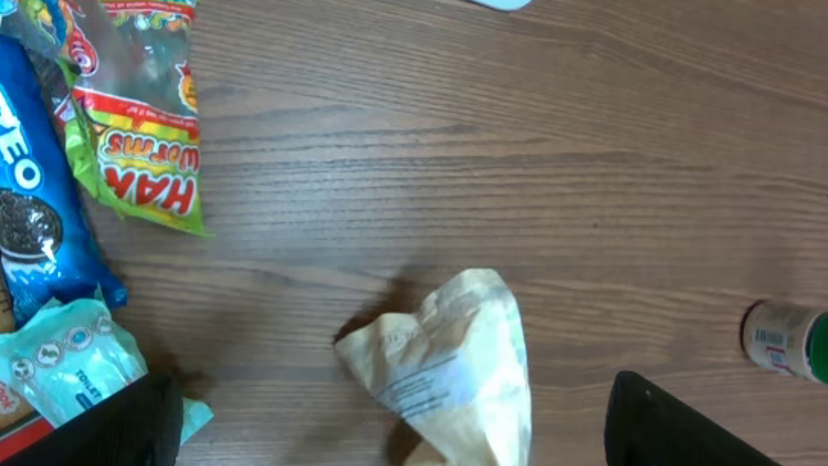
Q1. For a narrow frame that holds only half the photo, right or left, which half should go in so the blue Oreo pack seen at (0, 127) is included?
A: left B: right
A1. A

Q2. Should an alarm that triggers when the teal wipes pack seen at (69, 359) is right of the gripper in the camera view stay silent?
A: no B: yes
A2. B

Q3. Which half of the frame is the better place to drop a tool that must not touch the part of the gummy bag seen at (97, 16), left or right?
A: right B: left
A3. A

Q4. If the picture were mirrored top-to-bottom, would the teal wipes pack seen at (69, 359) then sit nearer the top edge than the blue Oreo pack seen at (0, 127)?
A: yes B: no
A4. A

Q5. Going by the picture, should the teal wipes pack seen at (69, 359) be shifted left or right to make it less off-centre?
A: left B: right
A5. B

